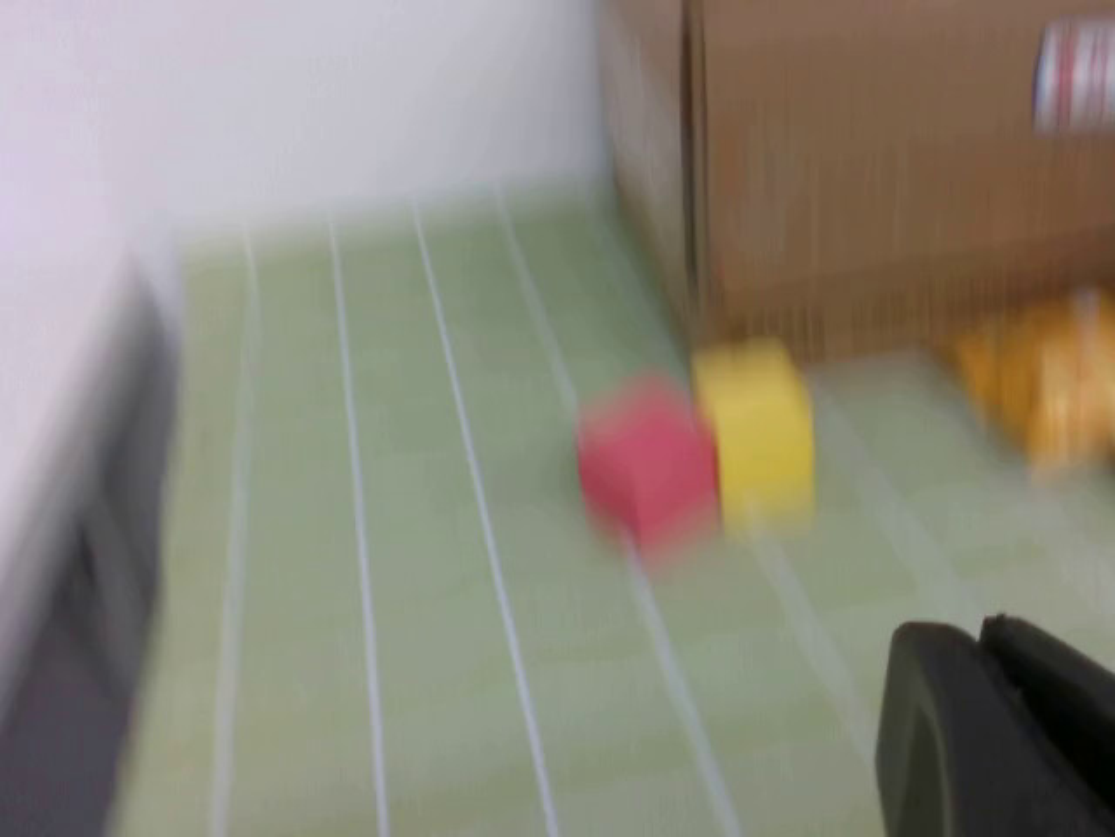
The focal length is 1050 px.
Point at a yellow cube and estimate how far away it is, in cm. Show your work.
Pixel: (750, 387)
Edges: (717, 440), (810, 419)
Size in pixels = sqrt((810 - 717)^2 + (440 - 419)^2) = 95 px
Physical size: about 3.6 cm
Depth = focal length * physical size / size in pixels = 1050 * 3.6 / 95 = 39.8 cm
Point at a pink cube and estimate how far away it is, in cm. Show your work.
Pixel: (645, 445)
Edges: (584, 496), (709, 433)
Size in pixels = sqrt((709 - 584)^2 + (496 - 433)^2) = 140 px
Physical size: about 5.5 cm
Depth = focal length * physical size / size in pixels = 1050 * 5.5 / 140 = 41.2 cm
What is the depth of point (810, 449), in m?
0.40
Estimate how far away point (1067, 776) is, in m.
0.08
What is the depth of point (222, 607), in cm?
39.5
